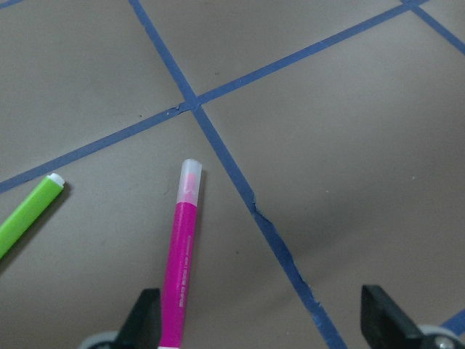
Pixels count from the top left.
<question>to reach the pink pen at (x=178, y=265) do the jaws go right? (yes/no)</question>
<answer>no</answer>
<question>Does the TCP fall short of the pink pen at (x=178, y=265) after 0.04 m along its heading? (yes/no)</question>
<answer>yes</answer>
